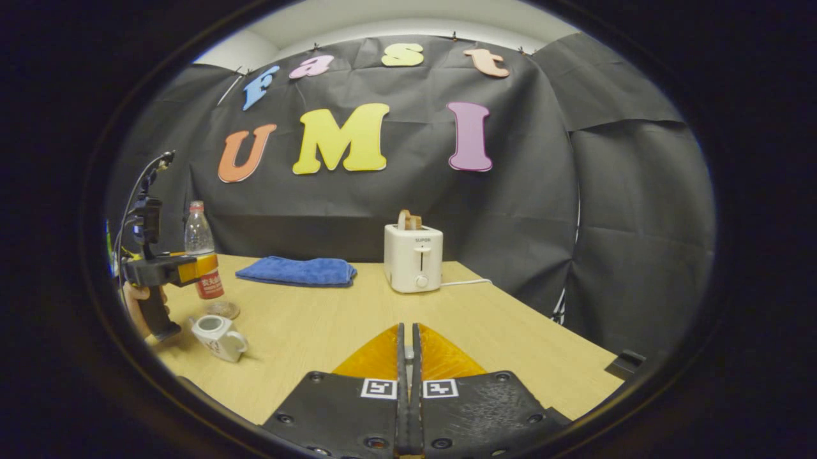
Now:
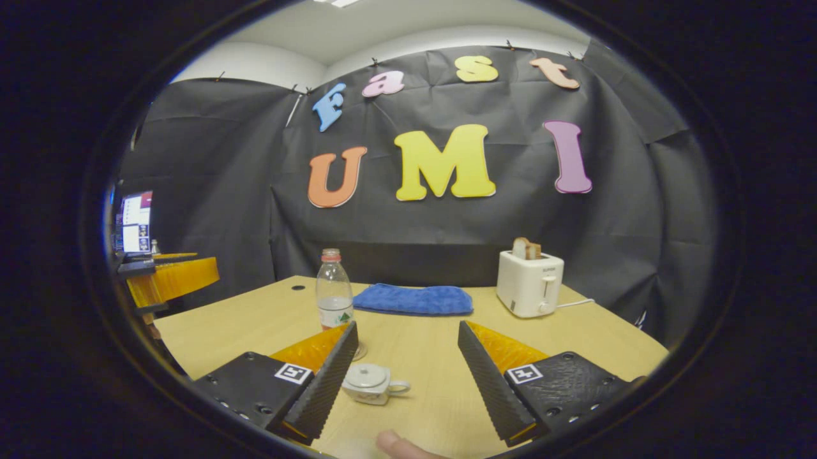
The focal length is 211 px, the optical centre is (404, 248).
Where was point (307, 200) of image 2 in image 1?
[217, 176]
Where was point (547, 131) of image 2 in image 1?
[451, 110]
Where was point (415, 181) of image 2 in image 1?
[311, 155]
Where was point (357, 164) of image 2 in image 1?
[264, 140]
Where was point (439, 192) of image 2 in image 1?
[331, 166]
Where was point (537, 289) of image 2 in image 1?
[411, 261]
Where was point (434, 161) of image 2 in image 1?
[332, 137]
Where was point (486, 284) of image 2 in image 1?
[376, 260]
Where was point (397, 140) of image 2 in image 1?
[303, 117]
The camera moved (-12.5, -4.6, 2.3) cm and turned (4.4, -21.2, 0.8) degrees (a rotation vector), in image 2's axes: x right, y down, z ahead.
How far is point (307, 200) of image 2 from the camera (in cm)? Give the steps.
Same point in image 1: (217, 176)
Lens distortion: too large to triangulate
Depth by eye ~ 90.8 cm
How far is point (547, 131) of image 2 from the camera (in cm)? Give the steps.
Same point in image 1: (451, 110)
Lens distortion: too large to triangulate
Depth by eye ~ 49.6 cm
